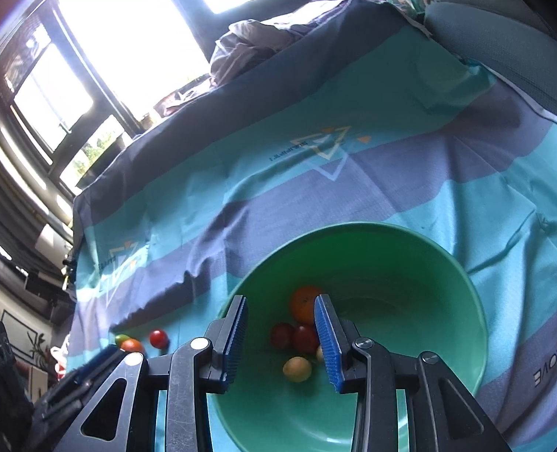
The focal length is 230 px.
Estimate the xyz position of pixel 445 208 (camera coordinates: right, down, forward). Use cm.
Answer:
(20.6, -2.5, 22.6)

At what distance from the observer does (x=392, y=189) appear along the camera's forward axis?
29.3cm

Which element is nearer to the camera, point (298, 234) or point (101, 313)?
point (298, 234)

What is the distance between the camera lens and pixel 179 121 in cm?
52.0

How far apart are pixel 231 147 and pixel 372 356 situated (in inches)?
21.17

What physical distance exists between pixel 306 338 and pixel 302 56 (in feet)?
1.76

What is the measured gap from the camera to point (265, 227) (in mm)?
345

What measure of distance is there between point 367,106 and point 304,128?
157mm

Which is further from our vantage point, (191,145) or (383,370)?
(191,145)

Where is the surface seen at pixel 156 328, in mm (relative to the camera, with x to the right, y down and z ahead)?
(-201, 164, 306)

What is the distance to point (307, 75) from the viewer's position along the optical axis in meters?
0.45

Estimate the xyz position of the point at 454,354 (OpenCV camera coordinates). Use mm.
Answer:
(126, 89, 106)

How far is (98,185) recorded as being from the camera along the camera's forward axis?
553 mm

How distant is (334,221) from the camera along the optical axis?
0.30m

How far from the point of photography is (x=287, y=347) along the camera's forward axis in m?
0.20

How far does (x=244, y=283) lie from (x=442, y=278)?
16.6cm

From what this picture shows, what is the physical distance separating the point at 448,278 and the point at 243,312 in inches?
5.48

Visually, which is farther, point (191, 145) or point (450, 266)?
point (191, 145)

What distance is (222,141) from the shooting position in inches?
20.82

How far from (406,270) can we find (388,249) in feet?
0.08

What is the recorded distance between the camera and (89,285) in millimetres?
496

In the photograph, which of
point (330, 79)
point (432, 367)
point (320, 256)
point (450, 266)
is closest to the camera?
point (432, 367)

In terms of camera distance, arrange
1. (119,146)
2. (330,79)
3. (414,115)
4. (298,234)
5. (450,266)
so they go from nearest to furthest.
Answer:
1. (450,266)
2. (298,234)
3. (414,115)
4. (330,79)
5. (119,146)
